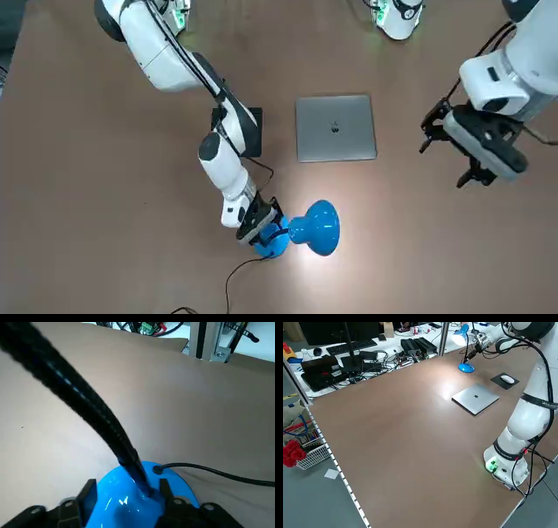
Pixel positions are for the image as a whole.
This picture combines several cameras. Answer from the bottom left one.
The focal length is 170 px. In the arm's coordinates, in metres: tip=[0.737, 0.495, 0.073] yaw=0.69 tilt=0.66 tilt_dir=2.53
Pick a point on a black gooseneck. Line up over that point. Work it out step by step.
Black gooseneck: at (100, 416)
Going straight down, the gripper lands at: (139, 491)
Gap right in the picture ≈ 0.017 m (measured parallel to the ground, though from here the point appears left of the landing spot)
Gap up in the picture ≈ 0.004 m
Picture right, in the arm's axes = (cos(yaw), sin(yaw)) = (cos(0.69), sin(0.69)) = (0.771, 0.637)
Picture up, in the arm's axes = (-sin(yaw), cos(yaw)) = (-0.637, 0.771)
Move = gap right · picture right + gap up · picture up = 0.017 · (0.771, 0.637) + 0.004 · (-0.637, 0.771) = (0.011, 0.014) m
New position = tip + move = (0.737, 0.495) + (0.011, 0.014) = (0.748, 0.509) m
Distance to move = √(0.011² + 0.014²) = 0.018 m
Lined up before the move (within 0.02 m)? 0.018 < 0.02, so yes
